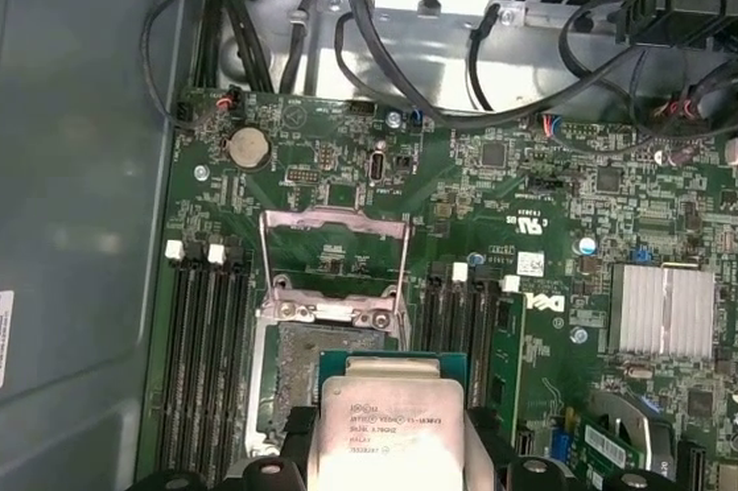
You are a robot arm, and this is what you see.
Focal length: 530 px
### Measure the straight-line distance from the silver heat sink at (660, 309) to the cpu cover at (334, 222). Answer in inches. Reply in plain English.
Measured point to point, the silver heat sink at (660, 309) and the cpu cover at (334, 222) are 6.4 inches apart.

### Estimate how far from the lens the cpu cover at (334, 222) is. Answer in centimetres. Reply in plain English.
Measured from the camera, the cpu cover at (334, 222) is 26.2 centimetres away.

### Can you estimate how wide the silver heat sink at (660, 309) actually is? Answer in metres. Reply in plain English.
The physical width of the silver heat sink at (660, 309) comes out to 0.047 metres.

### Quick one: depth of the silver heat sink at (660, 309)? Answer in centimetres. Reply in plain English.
Seen from the camera, the silver heat sink at (660, 309) lies at a depth of 24.8 centimetres.

